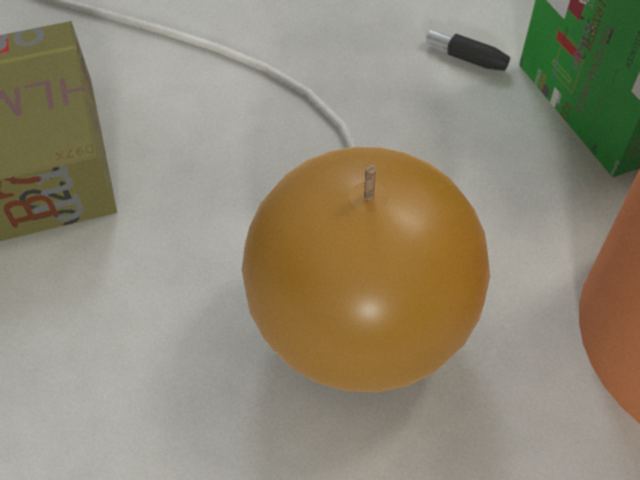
From point <310, 160>, how far is the plug at <470, 50>?
=> 12.5 cm
Estimate the distance from the camera to point <114, 133>.
=> 28.7 cm
What's the distance between point <610, 164> and point <411, 255>?
=> 12.2 cm
Estimate the camera's range to the plug at <470, 50>.
=> 30.1 cm
